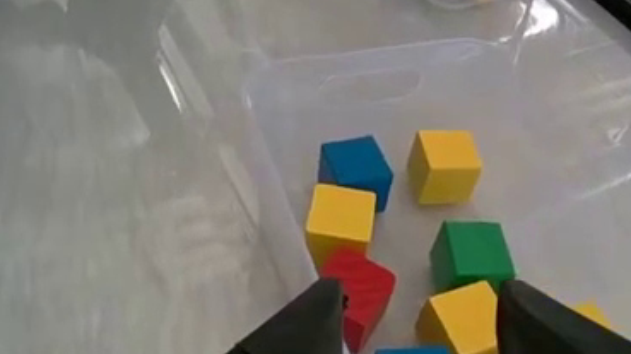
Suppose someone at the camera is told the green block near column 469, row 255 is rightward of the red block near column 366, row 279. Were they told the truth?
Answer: yes
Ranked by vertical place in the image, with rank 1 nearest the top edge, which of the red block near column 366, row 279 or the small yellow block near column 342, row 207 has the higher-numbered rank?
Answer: the red block
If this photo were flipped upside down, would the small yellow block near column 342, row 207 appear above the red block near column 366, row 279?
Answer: no
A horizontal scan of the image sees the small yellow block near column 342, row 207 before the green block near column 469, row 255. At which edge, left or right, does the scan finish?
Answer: right
